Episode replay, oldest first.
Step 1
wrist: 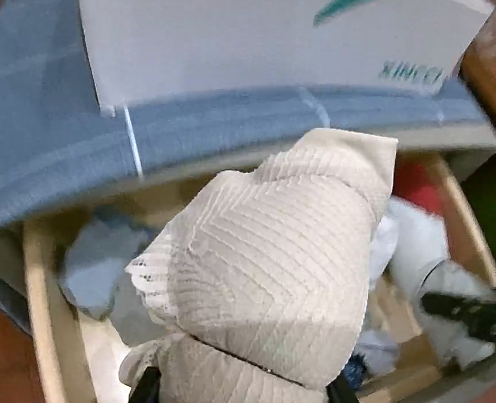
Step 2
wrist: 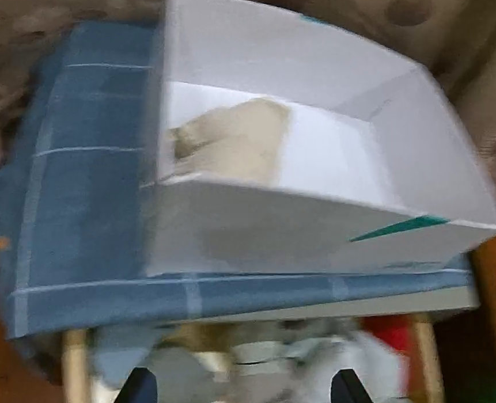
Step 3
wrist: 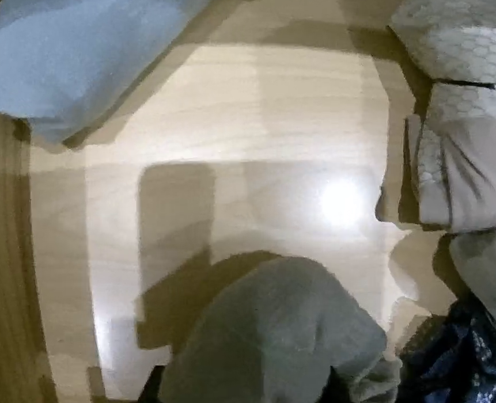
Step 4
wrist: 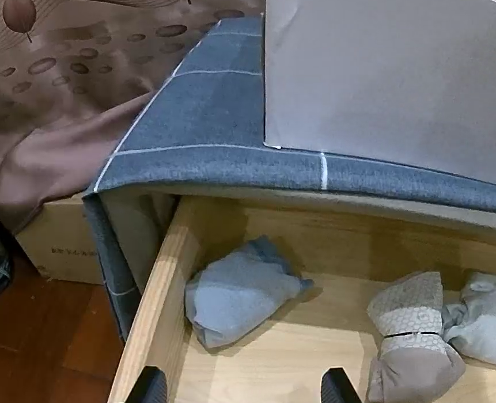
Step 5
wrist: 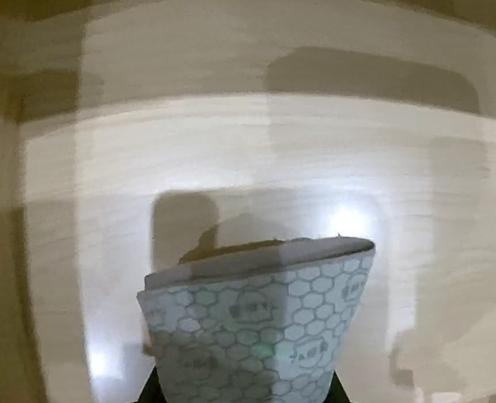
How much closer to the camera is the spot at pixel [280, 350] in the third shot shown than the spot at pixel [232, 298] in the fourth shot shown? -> 15.8 centimeters
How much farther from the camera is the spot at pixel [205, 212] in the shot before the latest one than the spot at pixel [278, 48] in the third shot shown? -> 18.8 centimeters
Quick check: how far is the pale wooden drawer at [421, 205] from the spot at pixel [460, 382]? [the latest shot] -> approx. 8.4 centimeters
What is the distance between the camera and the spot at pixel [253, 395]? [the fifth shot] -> approx. 7.2 centimeters
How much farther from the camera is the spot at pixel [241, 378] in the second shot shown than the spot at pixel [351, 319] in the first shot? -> 22.9 centimeters
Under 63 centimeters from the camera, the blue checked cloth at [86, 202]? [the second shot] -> yes
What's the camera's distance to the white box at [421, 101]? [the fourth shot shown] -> approx. 16.8 centimeters
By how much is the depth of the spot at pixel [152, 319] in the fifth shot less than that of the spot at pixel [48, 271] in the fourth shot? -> 58.6 centimeters
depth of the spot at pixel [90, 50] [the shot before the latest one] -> approx. 49.0 centimeters
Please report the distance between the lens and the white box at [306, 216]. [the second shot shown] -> approx. 20.4 centimeters
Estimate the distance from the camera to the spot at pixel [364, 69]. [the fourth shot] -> approx. 16.5 centimeters
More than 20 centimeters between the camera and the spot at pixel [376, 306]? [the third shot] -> no
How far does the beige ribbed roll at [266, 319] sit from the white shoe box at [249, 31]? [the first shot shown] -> approx. 15.0 centimeters
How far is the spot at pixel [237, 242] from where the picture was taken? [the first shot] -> approx. 10.2 centimeters
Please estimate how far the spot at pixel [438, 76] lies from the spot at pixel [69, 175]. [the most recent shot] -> approx. 16.0 centimeters
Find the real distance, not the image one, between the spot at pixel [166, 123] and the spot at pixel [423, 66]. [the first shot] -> approx. 18.8 centimeters
